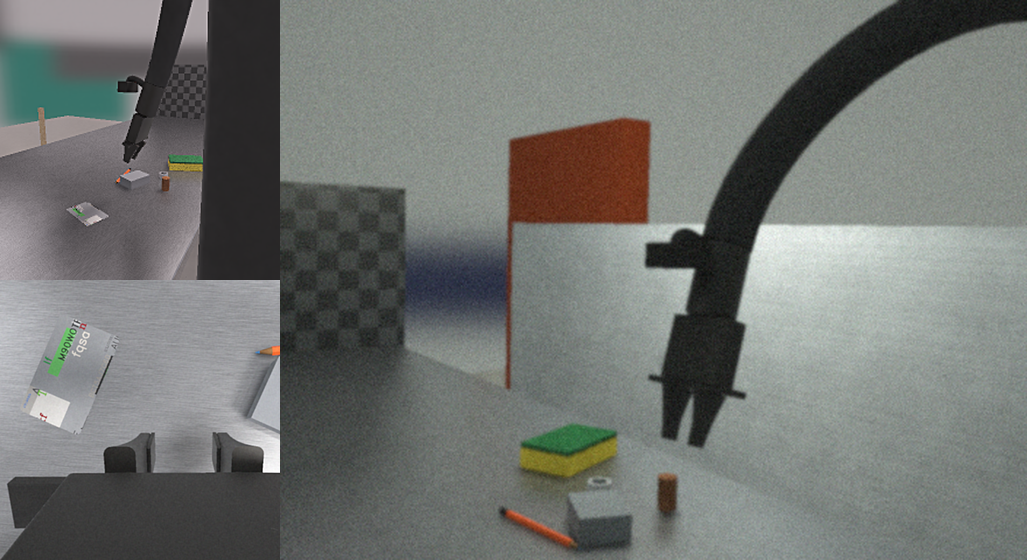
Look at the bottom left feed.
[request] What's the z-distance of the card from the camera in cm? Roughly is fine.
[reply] approximately 25 cm
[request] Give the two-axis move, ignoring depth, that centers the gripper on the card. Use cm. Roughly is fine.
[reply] left 9 cm / up 2 cm
